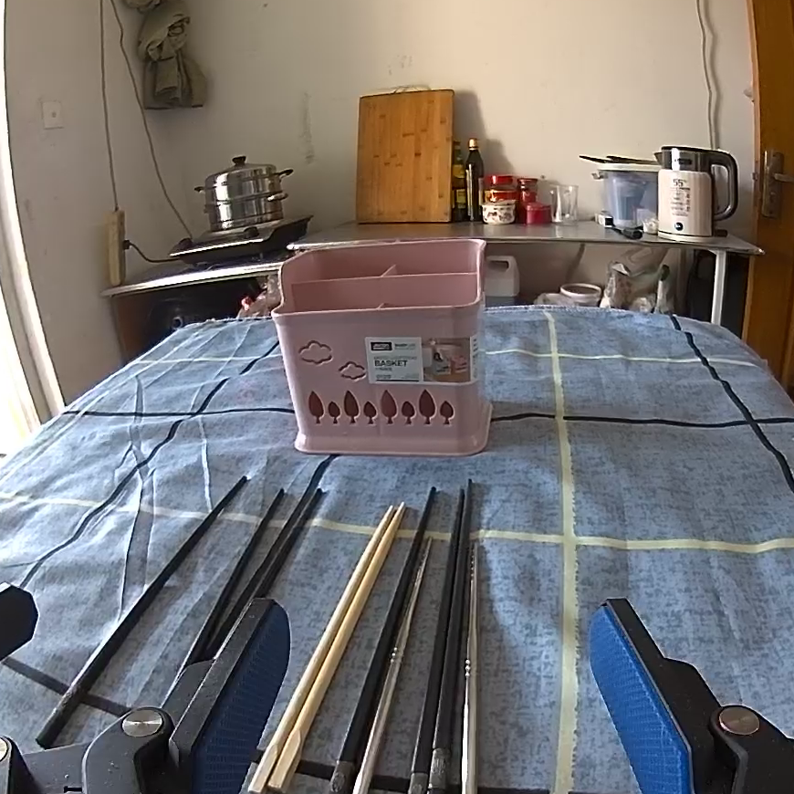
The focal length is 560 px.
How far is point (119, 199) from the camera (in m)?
1.427
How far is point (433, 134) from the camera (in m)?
1.510
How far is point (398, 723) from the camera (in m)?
0.217
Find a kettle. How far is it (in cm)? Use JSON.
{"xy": [690, 198], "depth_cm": 113.4}
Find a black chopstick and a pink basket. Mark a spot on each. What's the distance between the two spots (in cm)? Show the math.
Black chopstick: pixel (345, 767), depth ≈ 19.8 cm
Pink basket: pixel (375, 322), depth ≈ 36.7 cm
Gap across the image ≈ 21.5 cm
Depth gap = 36.7 - 19.8 = 16.9 cm
Total distance = √(gap across the image² + depth gap²) = √(21.5² + 16.9²) = 27.3 cm
